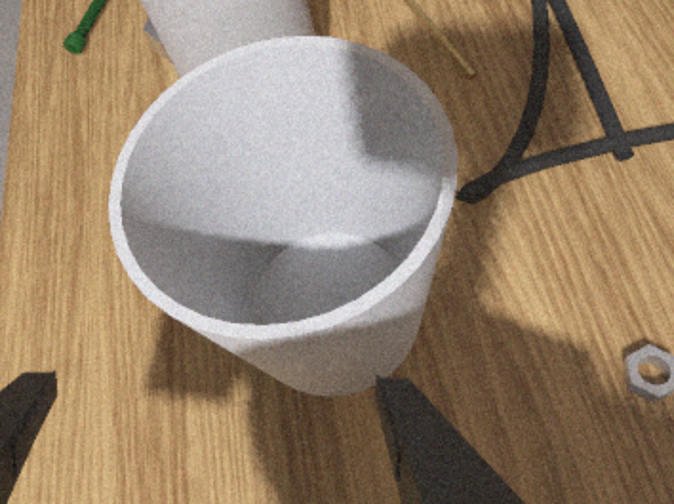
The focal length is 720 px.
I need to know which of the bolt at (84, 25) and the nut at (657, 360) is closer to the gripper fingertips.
the nut
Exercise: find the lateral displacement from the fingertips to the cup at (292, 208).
right 0.7 inches
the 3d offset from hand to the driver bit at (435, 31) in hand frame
right 3.1 inches, up 2.4 inches, forward 6.4 inches
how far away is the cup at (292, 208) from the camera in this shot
9.4 inches
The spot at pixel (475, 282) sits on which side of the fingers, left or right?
right
